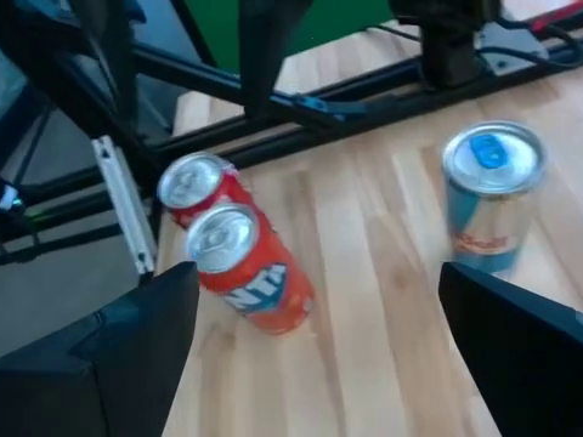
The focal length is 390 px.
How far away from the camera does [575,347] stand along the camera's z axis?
0.208 ft

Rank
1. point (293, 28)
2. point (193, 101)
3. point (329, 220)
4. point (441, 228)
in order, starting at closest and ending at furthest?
point (293, 28)
point (441, 228)
point (329, 220)
point (193, 101)

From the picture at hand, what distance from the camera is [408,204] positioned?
374 mm

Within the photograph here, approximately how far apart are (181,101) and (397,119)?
1.097 feet

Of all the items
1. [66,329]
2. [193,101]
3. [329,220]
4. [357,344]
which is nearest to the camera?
[66,329]

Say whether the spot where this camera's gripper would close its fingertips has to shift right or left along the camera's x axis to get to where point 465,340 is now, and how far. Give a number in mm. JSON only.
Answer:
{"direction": "right", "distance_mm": 31}

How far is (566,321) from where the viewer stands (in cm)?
7.1

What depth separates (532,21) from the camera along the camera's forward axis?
0.419 meters

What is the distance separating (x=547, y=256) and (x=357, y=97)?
26.1cm

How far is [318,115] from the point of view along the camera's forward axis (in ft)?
1.366

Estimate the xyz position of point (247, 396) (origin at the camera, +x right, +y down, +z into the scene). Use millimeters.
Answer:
(-37, 147, 327)

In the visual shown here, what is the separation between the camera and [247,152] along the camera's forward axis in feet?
1.533

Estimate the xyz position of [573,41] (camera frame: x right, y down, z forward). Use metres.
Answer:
(0.274, -0.172, 0.379)

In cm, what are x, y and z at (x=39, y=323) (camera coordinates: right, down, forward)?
(-105.8, 44.1, 165.2)

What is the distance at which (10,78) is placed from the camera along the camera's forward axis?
2.427 metres

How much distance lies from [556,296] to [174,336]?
303 mm

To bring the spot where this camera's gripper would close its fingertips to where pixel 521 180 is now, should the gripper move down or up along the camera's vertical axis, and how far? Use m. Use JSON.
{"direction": "up", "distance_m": 0.038}

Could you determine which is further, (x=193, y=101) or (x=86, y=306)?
(x=86, y=306)

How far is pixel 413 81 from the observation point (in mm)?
446

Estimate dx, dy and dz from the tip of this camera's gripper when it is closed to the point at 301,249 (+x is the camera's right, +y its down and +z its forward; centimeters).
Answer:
(-0.1, 1.2, 27.7)

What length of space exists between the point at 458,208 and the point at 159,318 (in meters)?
0.202

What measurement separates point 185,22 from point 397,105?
1160 mm

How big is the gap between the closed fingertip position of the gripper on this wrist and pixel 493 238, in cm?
17.4

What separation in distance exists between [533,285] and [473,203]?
12.9 centimetres

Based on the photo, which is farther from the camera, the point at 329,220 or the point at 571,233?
the point at 329,220

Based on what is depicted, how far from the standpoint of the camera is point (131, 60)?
5.97 inches

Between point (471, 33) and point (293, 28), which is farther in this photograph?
point (471, 33)
